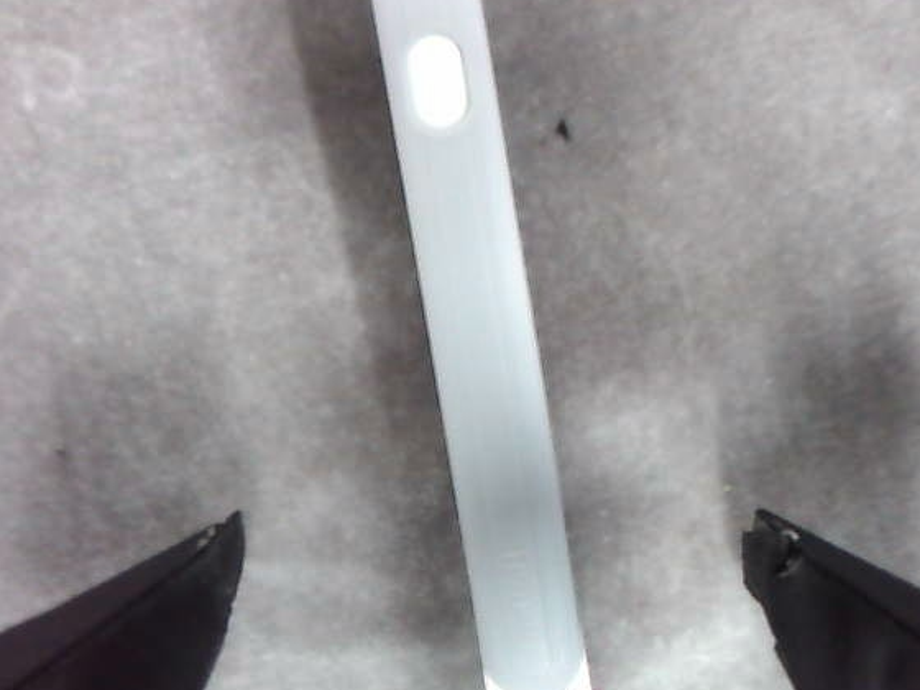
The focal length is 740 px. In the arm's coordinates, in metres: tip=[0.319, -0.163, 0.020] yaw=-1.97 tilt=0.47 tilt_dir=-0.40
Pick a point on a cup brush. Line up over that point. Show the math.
Cup brush: pixel (478, 370)
Going straight down, the gripper lands at: (498, 537)
Gap right in the picture: about -0.003 m
Gap up in the picture: about 0.029 m
Picture right, in the arm's axes = (cos(yaw), sin(yaw)) = (cos(-1.97), sin(-1.97)) = (-0.389, -0.921)
Picture up, in the arm's axes = (-sin(yaw), cos(yaw)) = (0.921, -0.389)
Move = gap right * picture right + gap up * picture up = -0.003 * (-0.389, -0.921) + 0.029 * (0.921, -0.389) = (0.028, -0.009) m
Target = tip + move = (0.319, -0.163) + (0.028, -0.009) = (0.347, -0.172) m
Distance to move = sqrt(0.028^2 + (-0.009)^2) = 0.029 m
Lined up to begin with (within 0.02 m)? 0.029 >= 0.02, so no
